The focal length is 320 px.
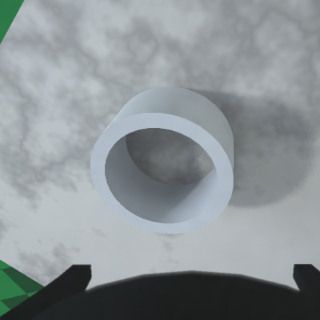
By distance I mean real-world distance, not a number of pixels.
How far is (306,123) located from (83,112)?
0.548ft

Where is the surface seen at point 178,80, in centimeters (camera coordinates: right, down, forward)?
(1.3, -5.6, 22.5)

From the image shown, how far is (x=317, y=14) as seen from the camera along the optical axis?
18.5 centimetres

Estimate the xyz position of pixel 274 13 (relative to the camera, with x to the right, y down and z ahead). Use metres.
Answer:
(0.070, -0.090, 0.190)

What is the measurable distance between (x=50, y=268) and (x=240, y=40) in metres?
0.31

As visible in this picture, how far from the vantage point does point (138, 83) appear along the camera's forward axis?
23.2 cm

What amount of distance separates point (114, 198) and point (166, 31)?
0.12 metres

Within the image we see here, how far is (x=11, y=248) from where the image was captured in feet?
1.18

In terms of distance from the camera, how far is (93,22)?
0.22 meters

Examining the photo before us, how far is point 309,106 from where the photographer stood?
8.42 inches

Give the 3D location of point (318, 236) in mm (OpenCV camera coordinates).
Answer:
(139, 67, 269)

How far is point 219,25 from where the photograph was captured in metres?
0.20

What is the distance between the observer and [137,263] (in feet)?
1.09

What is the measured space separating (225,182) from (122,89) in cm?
10.2

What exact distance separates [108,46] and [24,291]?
0.32 m

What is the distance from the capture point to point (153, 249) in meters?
0.32

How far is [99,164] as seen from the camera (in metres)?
0.22
